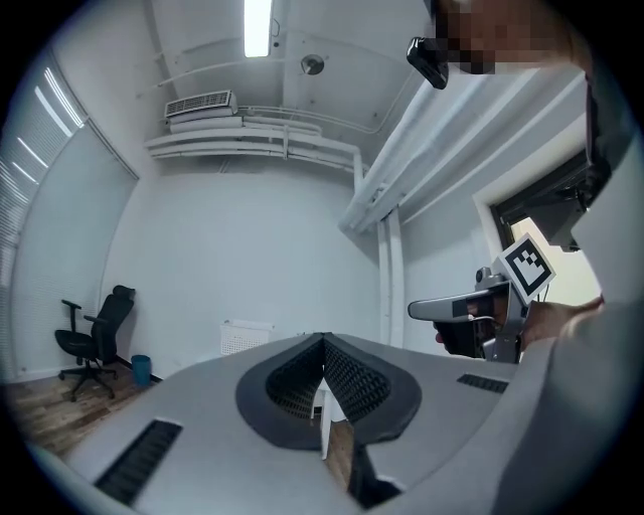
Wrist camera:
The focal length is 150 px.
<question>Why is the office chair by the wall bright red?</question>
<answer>The office chair isn't red; it is black.</answer>
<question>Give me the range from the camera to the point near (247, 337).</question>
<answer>Around 0.85 m.</answer>
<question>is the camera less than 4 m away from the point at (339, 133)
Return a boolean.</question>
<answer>True</answer>
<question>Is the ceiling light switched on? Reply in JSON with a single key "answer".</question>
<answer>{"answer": "yes"}</answer>
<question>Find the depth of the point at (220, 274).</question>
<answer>Around 1.31 m.</answer>
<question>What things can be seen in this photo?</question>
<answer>In view are a wheeled chair, a small bin, window blinds, a ceiling light, white pipes, a person, and a hand-held device with a square black-and-white marker.</answer>
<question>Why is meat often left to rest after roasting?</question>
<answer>Resting lets the juices settle back through the meat, so less runs out when it is cut.</answer>
